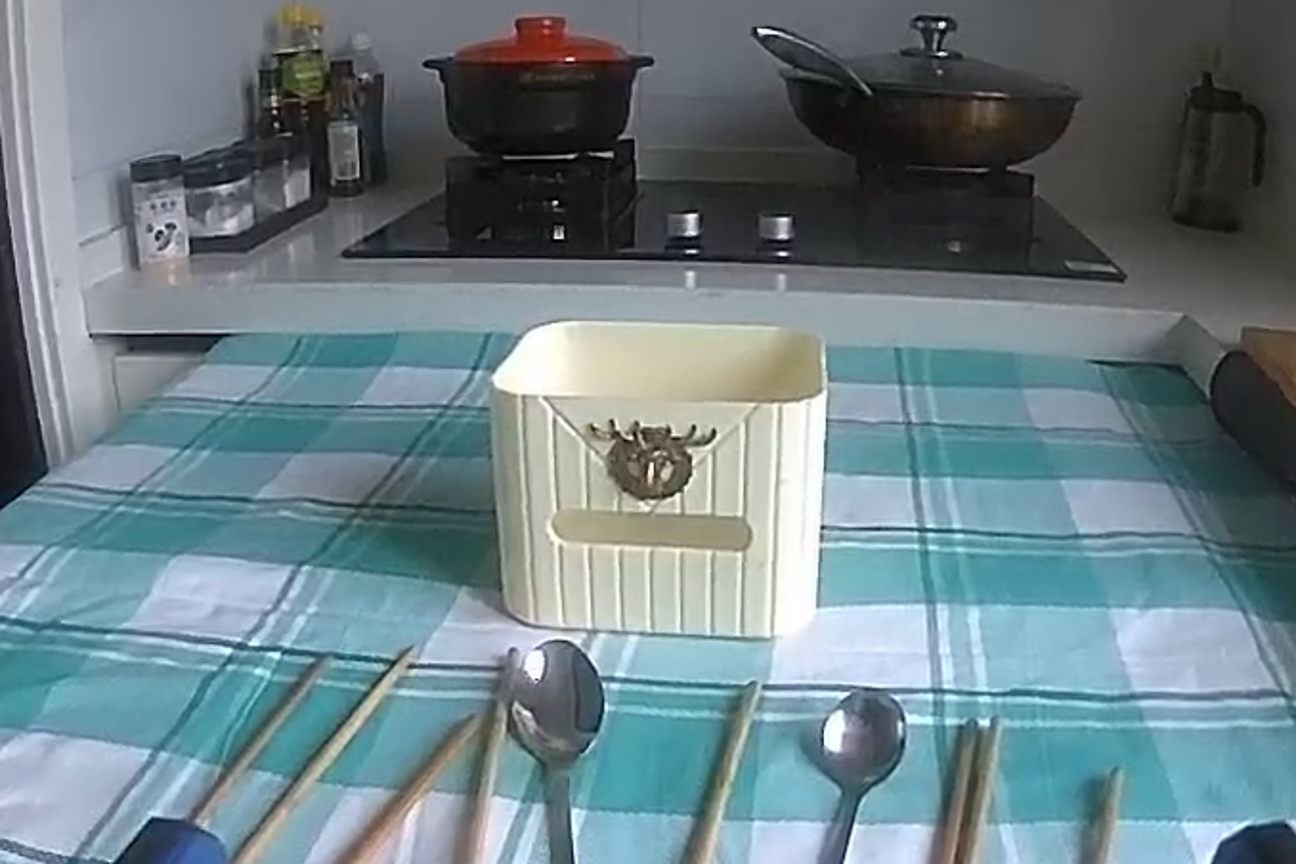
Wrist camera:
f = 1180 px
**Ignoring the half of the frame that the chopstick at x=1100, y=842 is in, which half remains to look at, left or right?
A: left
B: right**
A

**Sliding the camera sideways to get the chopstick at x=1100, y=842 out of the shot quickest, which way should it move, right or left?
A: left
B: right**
A

